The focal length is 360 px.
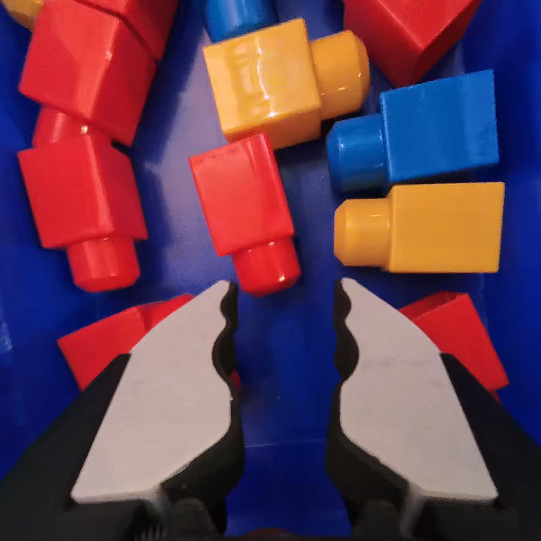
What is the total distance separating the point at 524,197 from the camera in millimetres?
126

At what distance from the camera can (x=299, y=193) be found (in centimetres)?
17.0

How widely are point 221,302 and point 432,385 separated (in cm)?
6.4

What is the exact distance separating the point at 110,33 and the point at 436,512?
0.18 metres

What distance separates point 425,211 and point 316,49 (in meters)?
0.07

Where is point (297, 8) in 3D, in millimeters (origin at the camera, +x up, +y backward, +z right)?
(111, -172, 13)

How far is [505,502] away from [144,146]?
187mm

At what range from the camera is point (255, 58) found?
0.460ft

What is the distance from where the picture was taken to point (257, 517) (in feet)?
0.55

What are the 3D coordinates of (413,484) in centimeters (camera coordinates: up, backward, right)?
(-3.7, -5.7, 2.5)

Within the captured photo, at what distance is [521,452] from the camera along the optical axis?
6.2 cm

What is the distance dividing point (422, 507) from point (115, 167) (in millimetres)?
162

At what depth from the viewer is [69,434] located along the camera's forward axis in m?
0.07

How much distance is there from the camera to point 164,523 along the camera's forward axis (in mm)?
60

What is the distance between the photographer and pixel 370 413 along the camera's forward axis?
0.234ft

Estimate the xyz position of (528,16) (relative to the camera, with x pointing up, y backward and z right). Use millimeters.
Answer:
(77, -119, 80)

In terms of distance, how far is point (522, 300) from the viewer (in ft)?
0.42
